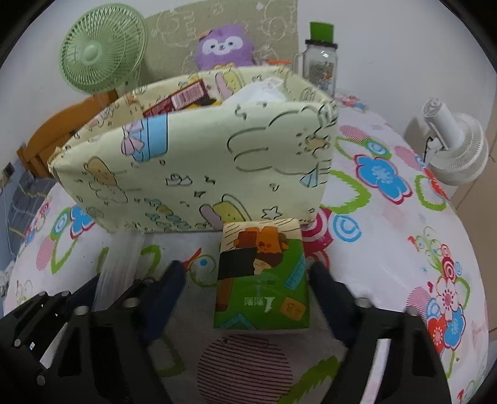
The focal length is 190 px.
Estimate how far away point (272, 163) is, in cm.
9.6
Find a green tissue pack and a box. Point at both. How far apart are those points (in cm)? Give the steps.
Green tissue pack: pixel (262, 279), depth ≈ 10.0 cm
Box: pixel (202, 173), depth ≈ 9.9 cm
Difference across the image ≈ 6.6 cm
Depth difference = 10.0 − 9.9 = 0.1 cm
Straight-line distance = √(difference across the image² + depth difference²) = √(6.6² + 0.1²) = 6.6 cm
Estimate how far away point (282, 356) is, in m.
0.092
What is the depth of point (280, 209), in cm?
12.5
